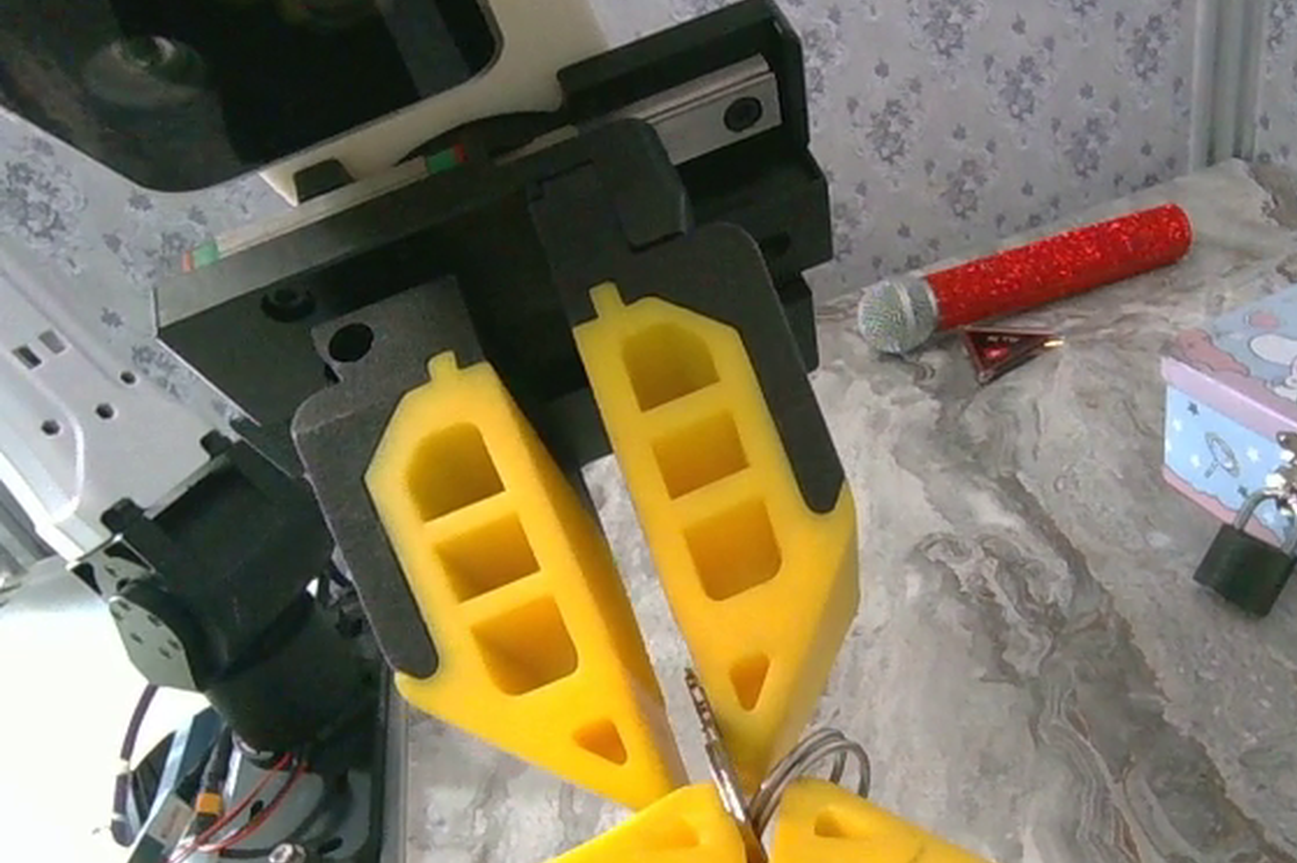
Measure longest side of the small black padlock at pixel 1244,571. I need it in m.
0.049
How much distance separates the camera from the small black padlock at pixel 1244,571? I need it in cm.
37.1
